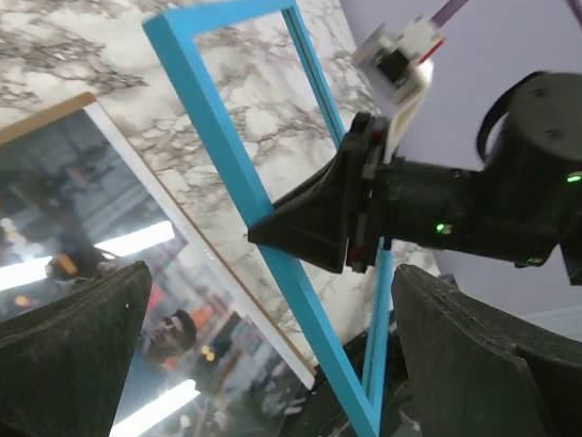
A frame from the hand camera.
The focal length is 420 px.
the surface at column 79, row 395 / the surface at column 360, row 311 distance:
554 mm
spatial distance the surface at column 518, row 118 to the surface at column 54, row 245:
345 mm
the surface at column 54, row 245 depth estimate:
345 mm
the surface at column 518, row 118 distance from lens:
200 mm
greater camera distance (the surface at column 183, row 372, the surface at column 30, row 405):
The surface at column 183, row 372
